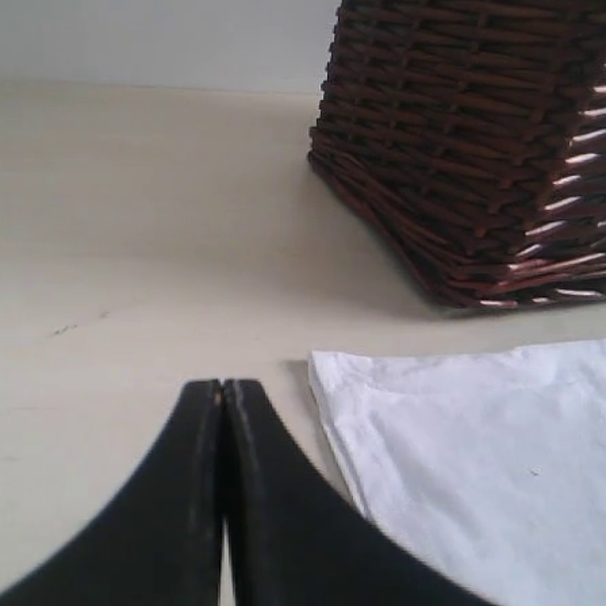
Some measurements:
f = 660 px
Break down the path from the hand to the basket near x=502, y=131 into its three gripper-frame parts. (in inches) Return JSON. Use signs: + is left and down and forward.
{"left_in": -6.2, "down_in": -0.1, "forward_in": 10.6}
